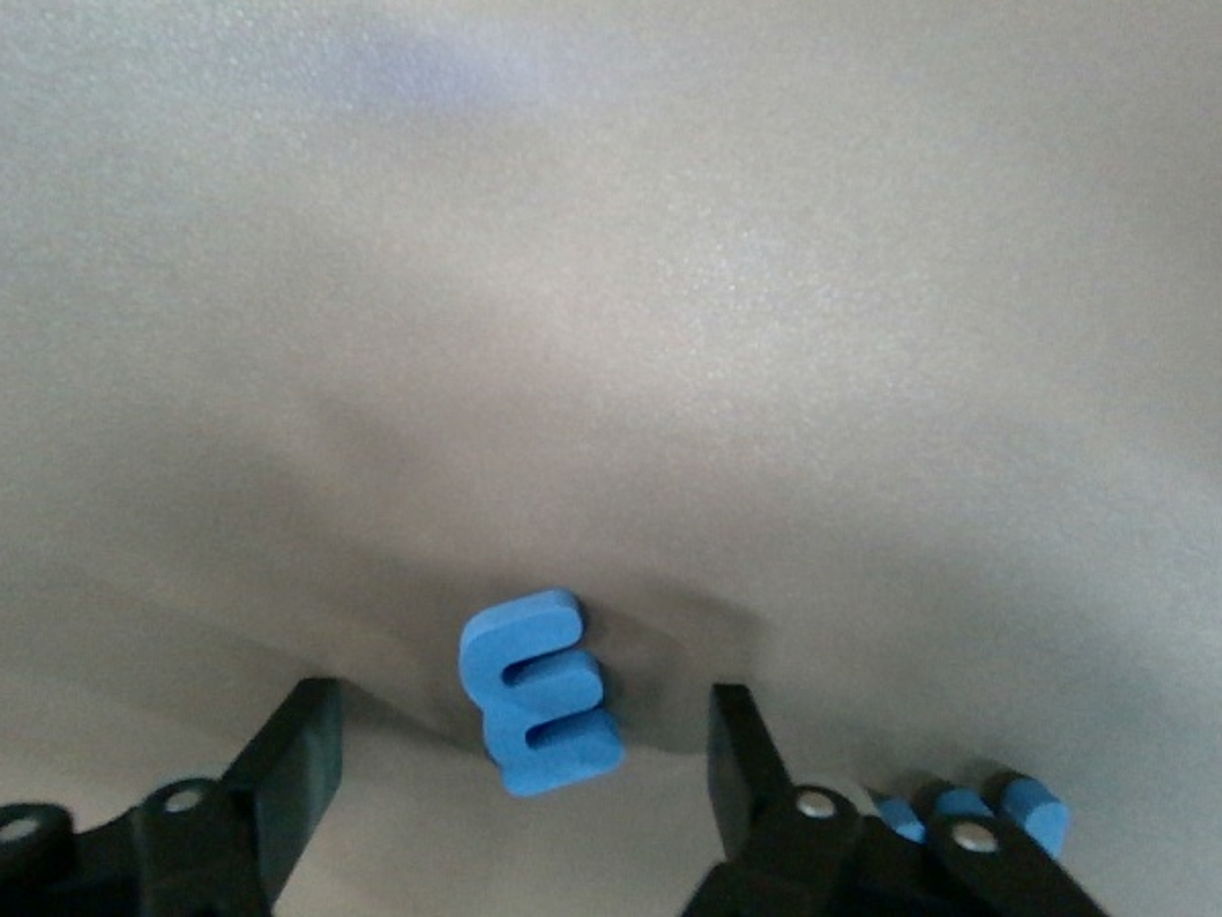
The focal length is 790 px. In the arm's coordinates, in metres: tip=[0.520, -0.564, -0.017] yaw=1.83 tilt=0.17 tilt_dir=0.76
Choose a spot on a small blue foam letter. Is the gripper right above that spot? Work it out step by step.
Small blue foam letter: at (536, 687)
Where the gripper would land: (527, 735)
Offset right in the image ≈ 0.002 m
Offset up in the image ≈ 0.021 m
Image right, in the arm's axes = (cos(yaw), sin(yaw)) = (cos(1.83), sin(1.83)) = (-0.256, 0.967)
Image up, in the arm's axes = (-sin(yaw), cos(yaw)) = (-0.967, -0.256)
Move = offset right × image right + offset up × image up = 0.002 × (-0.256, 0.967) + 0.021 × (-0.967, -0.256) = (-0.021, -0.003) m
Goal = tip + move = (0.520, -0.564) + (-0.021, -0.003) = (0.499, -0.567) m
Distance to move = √((-0.021)² + (-0.003)²) = 0.021 m
Lined up (within 0.02 m)? 0.021 ≥ 0.02, so no
